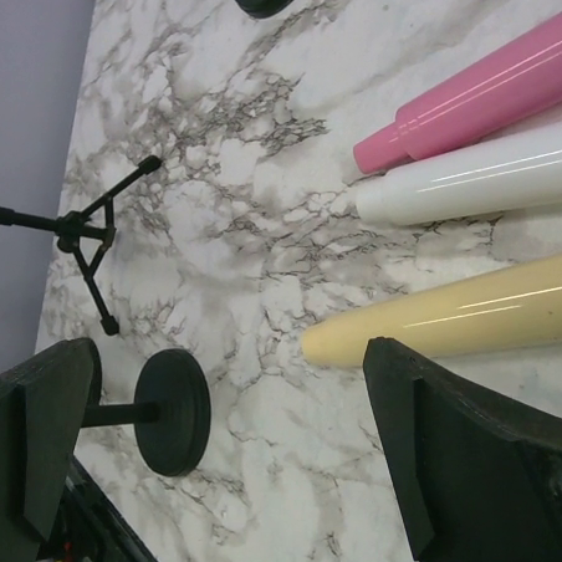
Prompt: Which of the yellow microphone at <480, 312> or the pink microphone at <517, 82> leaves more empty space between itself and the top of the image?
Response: the yellow microphone

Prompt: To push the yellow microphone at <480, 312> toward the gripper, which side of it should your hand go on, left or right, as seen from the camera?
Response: right

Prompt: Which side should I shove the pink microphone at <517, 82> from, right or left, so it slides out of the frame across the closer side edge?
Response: left

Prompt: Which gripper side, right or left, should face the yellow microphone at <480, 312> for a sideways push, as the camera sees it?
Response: right

